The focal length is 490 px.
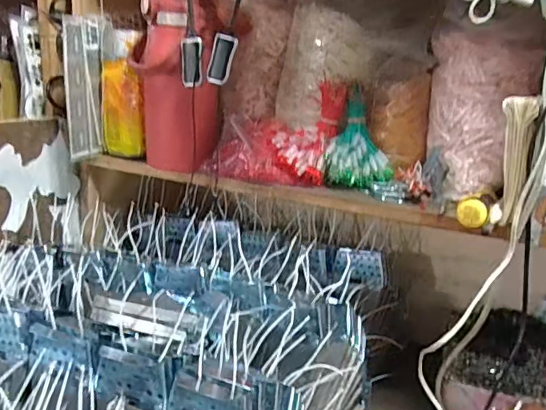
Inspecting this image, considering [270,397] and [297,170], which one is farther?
[297,170]

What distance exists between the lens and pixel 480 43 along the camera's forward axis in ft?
1.881

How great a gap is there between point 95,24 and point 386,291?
0.542 meters

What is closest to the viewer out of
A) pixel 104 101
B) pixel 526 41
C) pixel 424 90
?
pixel 526 41

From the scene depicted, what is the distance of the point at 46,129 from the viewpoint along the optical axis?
666mm

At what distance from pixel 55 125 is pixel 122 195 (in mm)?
143

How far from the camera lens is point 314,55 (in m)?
0.620

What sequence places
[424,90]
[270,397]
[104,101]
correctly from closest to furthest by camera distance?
[270,397] → [424,90] → [104,101]

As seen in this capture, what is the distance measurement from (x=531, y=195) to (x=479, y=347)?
297mm

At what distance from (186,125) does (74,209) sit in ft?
0.835

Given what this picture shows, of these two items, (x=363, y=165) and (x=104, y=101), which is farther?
(x=104, y=101)

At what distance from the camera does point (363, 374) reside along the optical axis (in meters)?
0.646

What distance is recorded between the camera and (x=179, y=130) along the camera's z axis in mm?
602

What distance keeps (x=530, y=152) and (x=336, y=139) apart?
21.8 centimetres

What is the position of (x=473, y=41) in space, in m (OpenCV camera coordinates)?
(0.234, -0.191, 0.575)

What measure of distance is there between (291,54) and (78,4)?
0.958ft

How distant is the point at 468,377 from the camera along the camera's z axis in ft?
2.177

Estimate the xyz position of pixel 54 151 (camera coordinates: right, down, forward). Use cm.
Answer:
(-30.2, -7.4, 68.2)

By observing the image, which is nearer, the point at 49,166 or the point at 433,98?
the point at 433,98

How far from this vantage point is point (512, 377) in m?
0.652

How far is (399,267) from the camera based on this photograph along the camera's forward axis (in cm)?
80.0

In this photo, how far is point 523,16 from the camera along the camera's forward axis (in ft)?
1.789

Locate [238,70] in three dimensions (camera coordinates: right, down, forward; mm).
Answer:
(-47, -186, 678)
